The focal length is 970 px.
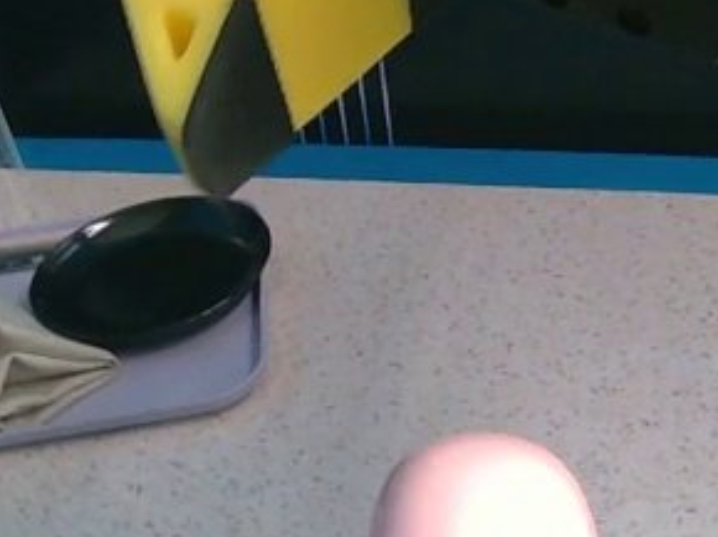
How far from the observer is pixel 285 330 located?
22.89 inches

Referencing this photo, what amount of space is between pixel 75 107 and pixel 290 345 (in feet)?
1.27

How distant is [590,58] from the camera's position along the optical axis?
69.2 centimetres

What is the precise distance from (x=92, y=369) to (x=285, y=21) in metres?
0.45

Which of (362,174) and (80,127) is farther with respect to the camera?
(80,127)

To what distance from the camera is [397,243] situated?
646mm

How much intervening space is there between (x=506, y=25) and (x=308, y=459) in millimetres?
365

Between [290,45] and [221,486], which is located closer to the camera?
[290,45]

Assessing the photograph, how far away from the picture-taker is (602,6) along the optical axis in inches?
6.77

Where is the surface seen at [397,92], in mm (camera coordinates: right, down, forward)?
(31, -131, 754)

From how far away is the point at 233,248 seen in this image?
63.1 cm

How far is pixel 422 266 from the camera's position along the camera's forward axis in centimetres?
61.9

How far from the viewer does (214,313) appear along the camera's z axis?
579 mm

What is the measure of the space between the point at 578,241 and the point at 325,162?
23.8 centimetres

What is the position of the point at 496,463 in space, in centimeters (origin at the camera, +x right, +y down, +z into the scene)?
(1.1, 1.6, 7.6)

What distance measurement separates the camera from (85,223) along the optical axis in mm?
700

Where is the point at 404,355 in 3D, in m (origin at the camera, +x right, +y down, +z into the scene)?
(0.027, 0.050, 0.547)

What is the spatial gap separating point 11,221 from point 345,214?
0.25 m

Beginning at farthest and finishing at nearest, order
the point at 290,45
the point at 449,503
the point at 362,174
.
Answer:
the point at 362,174, the point at 290,45, the point at 449,503

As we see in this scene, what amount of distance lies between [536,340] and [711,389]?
103 millimetres

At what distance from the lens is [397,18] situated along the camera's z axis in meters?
0.16

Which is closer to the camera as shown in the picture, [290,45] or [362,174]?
[290,45]

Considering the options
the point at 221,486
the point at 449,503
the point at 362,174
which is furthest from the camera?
the point at 362,174
